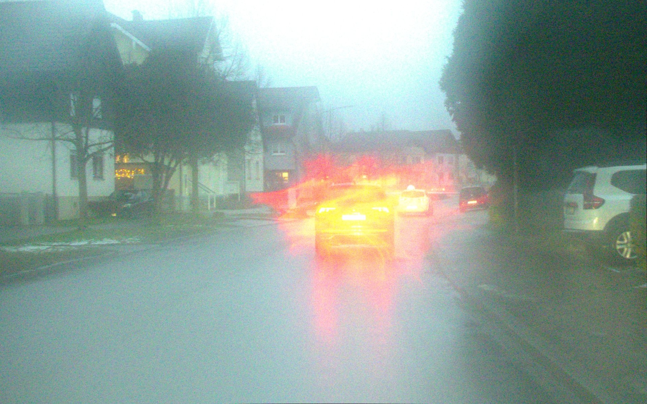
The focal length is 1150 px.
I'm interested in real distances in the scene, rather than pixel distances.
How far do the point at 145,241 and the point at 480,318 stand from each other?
68.6 ft

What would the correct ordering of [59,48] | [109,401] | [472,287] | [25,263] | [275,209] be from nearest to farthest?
1. [109,401]
2. [472,287]
3. [25,263]
4. [59,48]
5. [275,209]

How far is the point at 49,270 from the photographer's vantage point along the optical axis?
2211 cm

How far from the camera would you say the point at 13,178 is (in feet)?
171

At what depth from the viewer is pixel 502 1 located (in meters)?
22.7

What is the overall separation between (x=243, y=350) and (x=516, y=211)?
83.2 ft

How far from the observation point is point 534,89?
860 inches

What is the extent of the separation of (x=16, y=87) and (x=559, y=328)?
14.3 m

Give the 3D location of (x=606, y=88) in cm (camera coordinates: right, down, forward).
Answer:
(524, -200, 2125)

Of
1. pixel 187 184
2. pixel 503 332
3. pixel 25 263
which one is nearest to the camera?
pixel 503 332

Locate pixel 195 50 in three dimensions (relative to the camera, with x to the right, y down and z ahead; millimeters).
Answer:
(-5669, -6592, 51942)

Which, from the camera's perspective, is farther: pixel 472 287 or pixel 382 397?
pixel 472 287

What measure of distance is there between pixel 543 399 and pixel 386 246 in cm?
1693

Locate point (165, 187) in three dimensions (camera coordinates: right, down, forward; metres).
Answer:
(-8.55, -0.55, 63.53)

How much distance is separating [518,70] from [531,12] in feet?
3.81

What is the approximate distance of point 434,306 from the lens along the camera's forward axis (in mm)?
14139

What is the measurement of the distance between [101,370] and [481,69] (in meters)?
18.8

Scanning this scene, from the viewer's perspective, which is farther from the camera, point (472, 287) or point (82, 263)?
point (82, 263)

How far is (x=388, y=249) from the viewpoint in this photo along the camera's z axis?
991 inches

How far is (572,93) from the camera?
2191 centimetres

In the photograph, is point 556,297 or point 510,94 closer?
point 556,297

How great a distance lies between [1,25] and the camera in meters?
18.8

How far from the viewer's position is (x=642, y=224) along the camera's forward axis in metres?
16.1
